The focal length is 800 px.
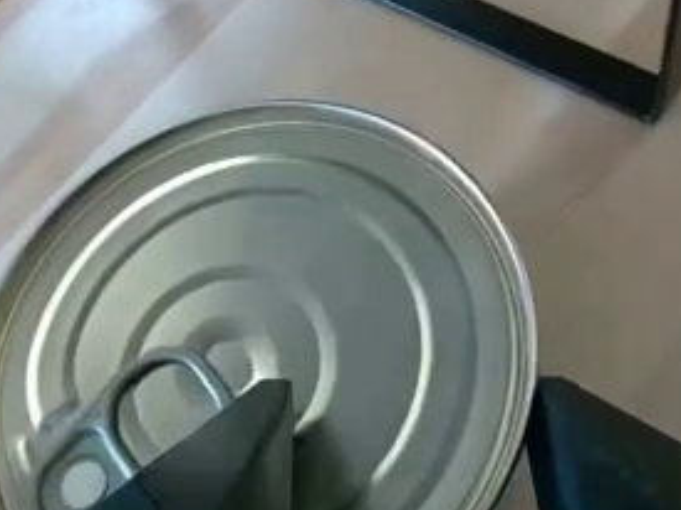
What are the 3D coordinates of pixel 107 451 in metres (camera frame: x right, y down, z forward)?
(-0.034, 0.029, 0.115)

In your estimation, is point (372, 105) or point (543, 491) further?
point (372, 105)

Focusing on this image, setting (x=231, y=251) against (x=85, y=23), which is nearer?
(x=231, y=251)

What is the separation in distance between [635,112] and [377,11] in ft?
0.22

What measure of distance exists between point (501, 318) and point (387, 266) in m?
0.02

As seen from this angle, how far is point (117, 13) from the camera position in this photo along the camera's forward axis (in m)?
0.22

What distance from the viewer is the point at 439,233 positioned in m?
0.12

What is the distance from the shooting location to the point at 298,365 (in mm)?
117

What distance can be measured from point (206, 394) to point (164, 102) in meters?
0.11

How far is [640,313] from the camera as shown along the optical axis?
14.8 centimetres

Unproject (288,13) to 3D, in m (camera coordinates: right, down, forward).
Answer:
(-0.013, -0.061, 0.206)

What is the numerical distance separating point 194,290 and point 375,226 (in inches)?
1.18

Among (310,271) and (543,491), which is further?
(310,271)

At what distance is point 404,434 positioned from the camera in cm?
10.9

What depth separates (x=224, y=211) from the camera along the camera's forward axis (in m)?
0.13

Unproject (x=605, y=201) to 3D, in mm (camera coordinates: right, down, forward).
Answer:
(53, -11, 160)

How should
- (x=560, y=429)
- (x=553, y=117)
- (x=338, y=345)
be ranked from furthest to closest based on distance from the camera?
1. (x=553, y=117)
2. (x=338, y=345)
3. (x=560, y=429)

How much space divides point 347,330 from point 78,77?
134 mm

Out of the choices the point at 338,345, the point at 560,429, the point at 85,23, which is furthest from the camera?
the point at 85,23

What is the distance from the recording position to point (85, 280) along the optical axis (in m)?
0.13

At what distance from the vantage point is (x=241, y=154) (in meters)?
0.13

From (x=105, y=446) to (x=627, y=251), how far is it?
0.10m

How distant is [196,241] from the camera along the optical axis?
5.05 inches
